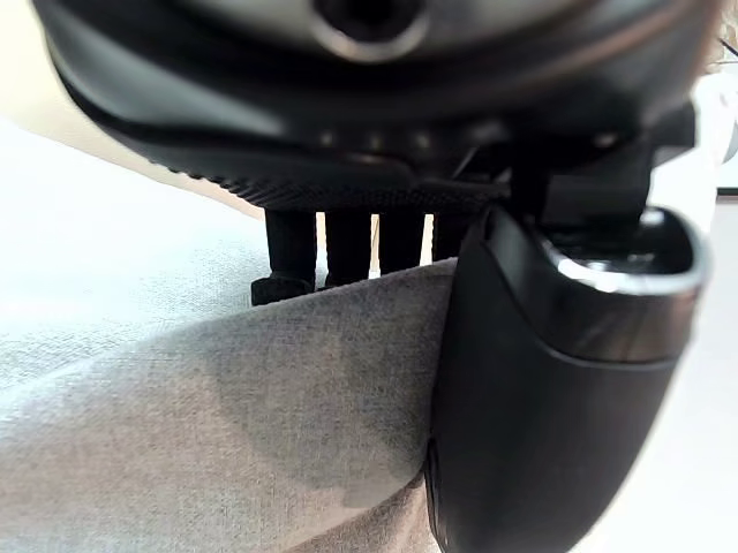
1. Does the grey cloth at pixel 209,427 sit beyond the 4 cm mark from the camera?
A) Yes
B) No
A
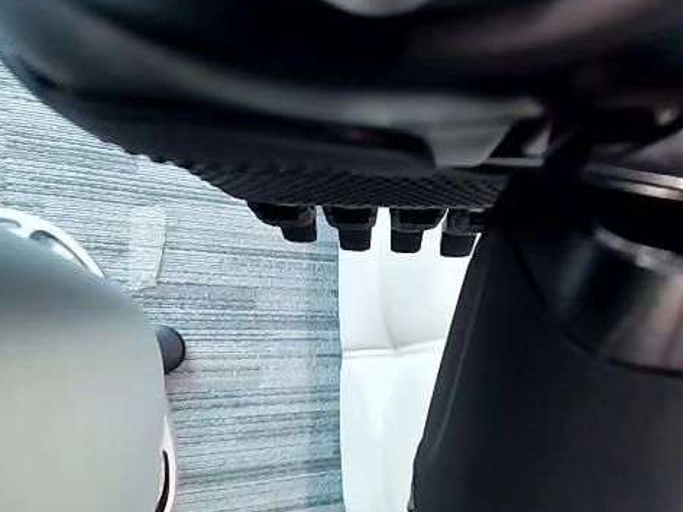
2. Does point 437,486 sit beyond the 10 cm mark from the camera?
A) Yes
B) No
B
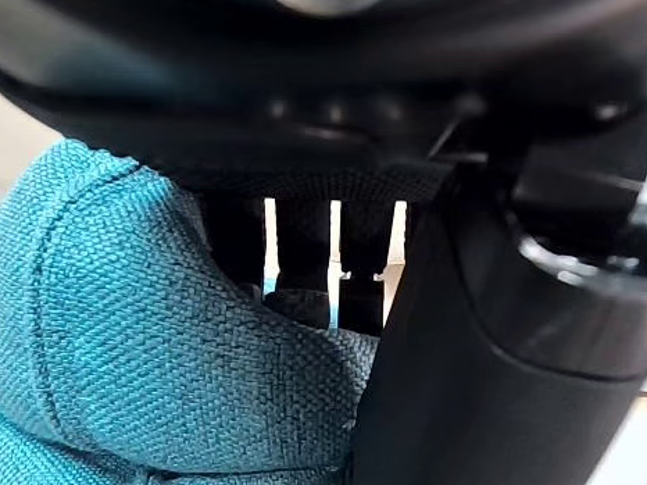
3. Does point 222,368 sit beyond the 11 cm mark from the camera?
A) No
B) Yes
A
